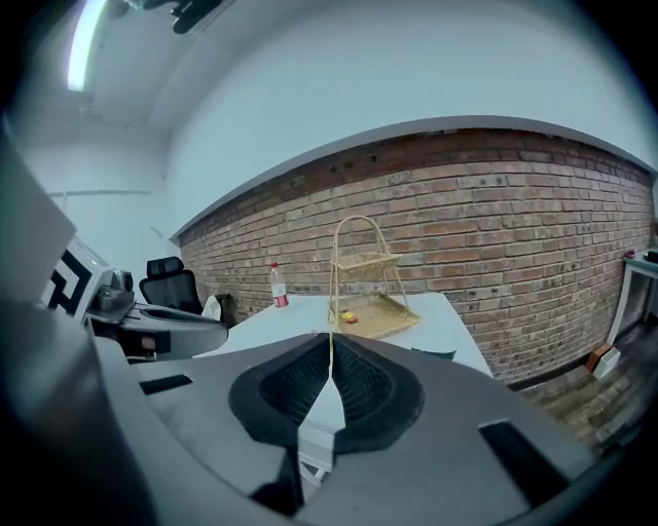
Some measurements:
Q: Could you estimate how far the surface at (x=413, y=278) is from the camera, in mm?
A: 626 mm or so.
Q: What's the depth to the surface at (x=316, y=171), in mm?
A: Maybe 718 mm.
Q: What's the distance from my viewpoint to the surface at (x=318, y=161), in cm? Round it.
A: Maybe 70 cm.
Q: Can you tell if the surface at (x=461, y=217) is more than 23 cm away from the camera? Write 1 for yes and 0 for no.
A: 1
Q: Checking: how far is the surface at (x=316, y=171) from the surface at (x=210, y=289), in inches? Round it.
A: Approximately 61 in.
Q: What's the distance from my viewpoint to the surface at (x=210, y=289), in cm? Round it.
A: Roughly 138 cm from the viewpoint.
